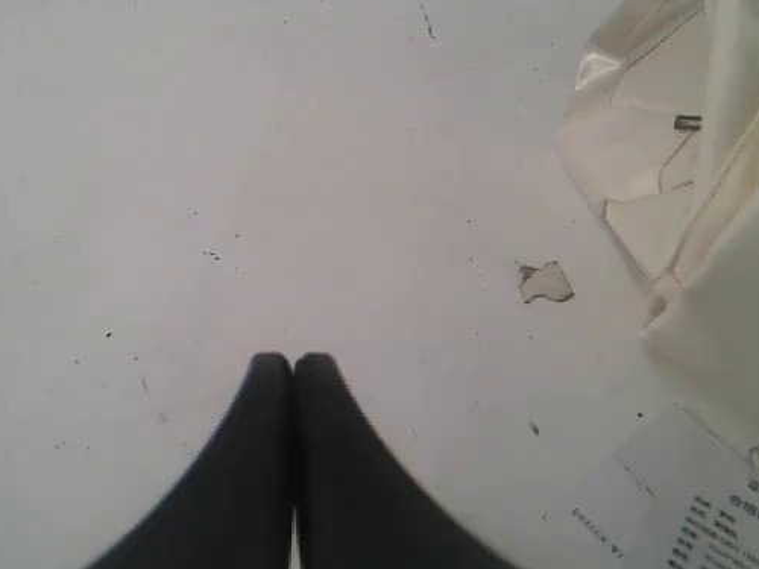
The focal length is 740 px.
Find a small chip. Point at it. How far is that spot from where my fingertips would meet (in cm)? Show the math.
Where the fingertips would meet: at (291, 408), depth ≈ 12.0 cm
Small chip: at (542, 279), depth ≈ 30.2 cm
Ahead = object depth − fingertip depth = 30.2 − 12.0 = 18.2 cm
Right of the fingertips ≈ 10.3 cm
Down from the fingertips ≈ -0.3 cm
Distance = √(ahead² + right² + down²) = √(18.2² + 10.3² + (-0.3)²) = 20.9 cm
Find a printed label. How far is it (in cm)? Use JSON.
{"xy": [694, 524], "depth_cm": 22.8}
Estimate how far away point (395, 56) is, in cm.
43.5
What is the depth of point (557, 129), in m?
0.374
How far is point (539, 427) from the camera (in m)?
0.254
